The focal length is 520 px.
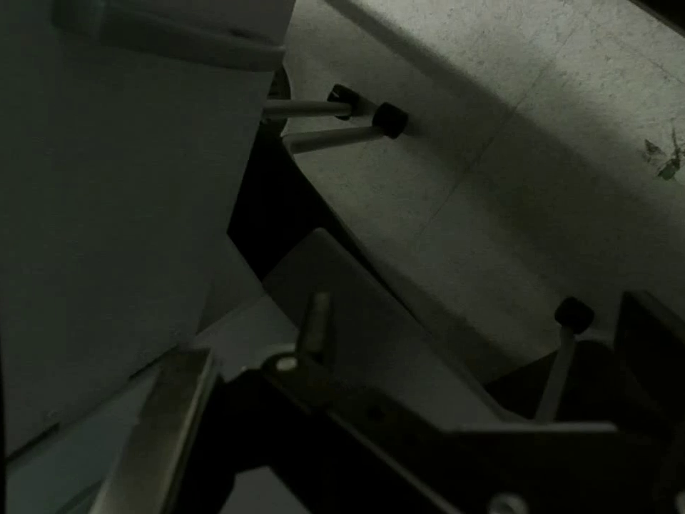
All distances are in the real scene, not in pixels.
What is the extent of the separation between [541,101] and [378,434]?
0.83 meters

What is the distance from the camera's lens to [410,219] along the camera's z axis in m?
0.94

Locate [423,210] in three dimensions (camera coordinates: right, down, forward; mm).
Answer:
(146, -84, 931)

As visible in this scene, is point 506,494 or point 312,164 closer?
point 506,494

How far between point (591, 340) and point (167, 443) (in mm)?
892

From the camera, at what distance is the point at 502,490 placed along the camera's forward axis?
0.07m

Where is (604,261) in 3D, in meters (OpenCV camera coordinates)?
(0.432, 0.008, 0.833)

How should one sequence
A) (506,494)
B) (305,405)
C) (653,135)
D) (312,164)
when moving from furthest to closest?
(312,164) → (653,135) → (305,405) → (506,494)

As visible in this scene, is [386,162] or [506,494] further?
[386,162]

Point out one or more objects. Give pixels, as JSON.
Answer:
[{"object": "grey ledge", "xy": [386, 335]}]

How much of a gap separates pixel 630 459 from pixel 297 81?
0.96 meters

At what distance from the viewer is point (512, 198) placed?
0.86m

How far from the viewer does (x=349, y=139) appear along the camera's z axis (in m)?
0.72

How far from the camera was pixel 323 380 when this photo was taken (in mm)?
106

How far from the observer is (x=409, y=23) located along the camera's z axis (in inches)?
33.81

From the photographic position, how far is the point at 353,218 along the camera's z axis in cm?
98.8

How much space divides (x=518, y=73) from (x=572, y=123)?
11.6cm

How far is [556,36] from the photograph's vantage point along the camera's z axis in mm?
778
